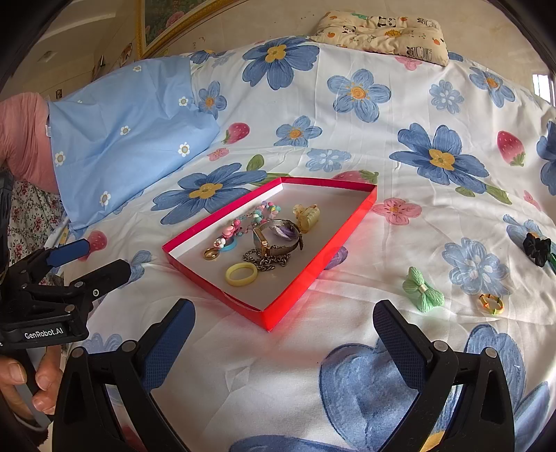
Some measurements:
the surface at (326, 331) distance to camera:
15.7 cm
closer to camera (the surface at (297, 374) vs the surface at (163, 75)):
the surface at (297, 374)
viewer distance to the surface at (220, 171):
55.6 cm
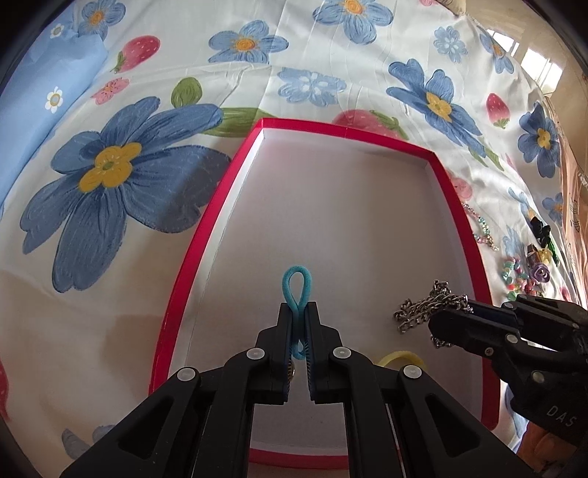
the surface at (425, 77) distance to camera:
34.2 cm
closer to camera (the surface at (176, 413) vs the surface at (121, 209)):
the surface at (176, 413)
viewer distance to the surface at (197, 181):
17.8 cm
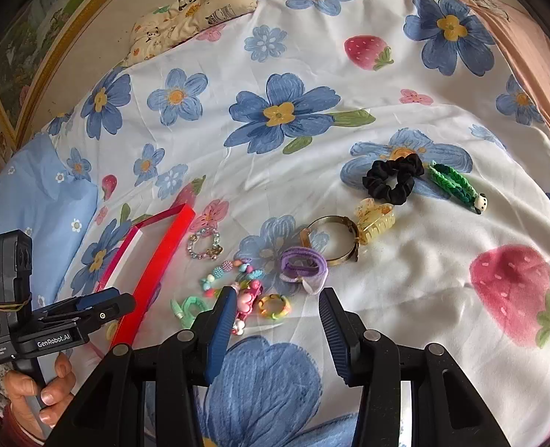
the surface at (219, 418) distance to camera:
12.8 cm
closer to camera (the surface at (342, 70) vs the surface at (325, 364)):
the surface at (325, 364)
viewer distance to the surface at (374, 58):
40.2 cm
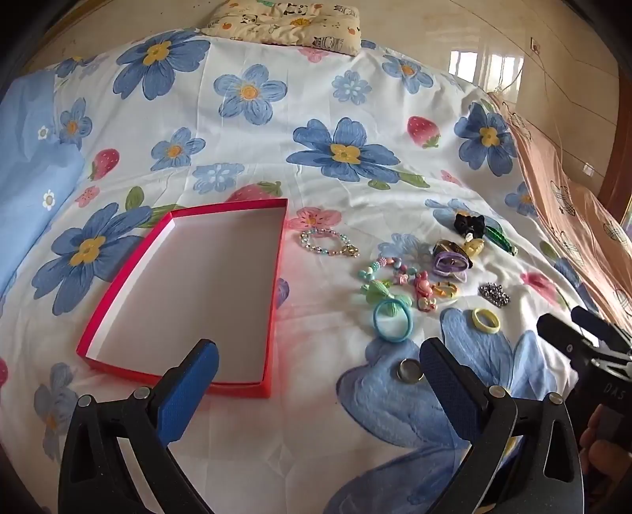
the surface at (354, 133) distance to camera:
57.9 cm
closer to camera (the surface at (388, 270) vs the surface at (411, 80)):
the surface at (388, 270)
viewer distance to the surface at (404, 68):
51.2 cm
